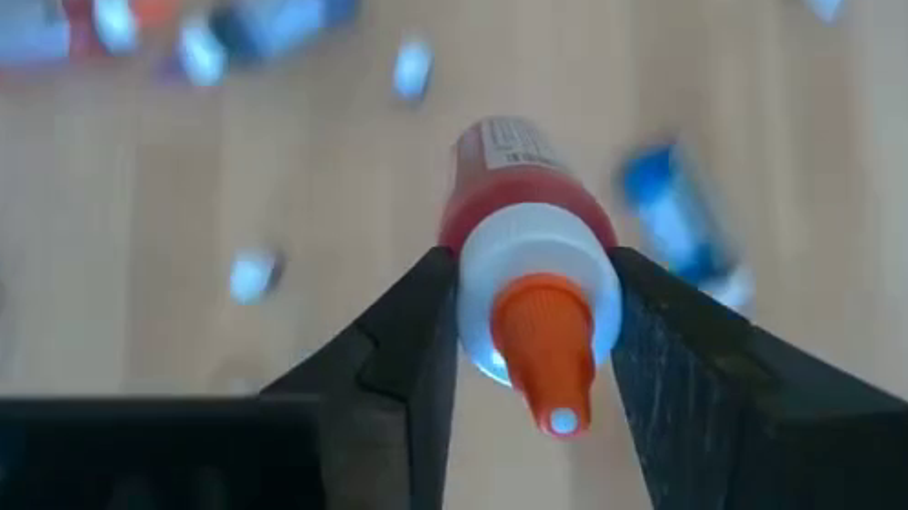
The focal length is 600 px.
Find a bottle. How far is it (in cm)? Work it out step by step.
Location: (527, 229)
Opposite edges: (459, 291), (608, 261)
Span in pixels = √((608 - 459)² + (291 - 261)²) = 152 px
Real span ≈ 2.3 cm
Depth = focal length × real span / span in pixels = 600 × 2.3 / 152 = 9.1 cm
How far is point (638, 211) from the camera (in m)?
0.316
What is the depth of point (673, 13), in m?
0.357
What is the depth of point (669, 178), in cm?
30.8
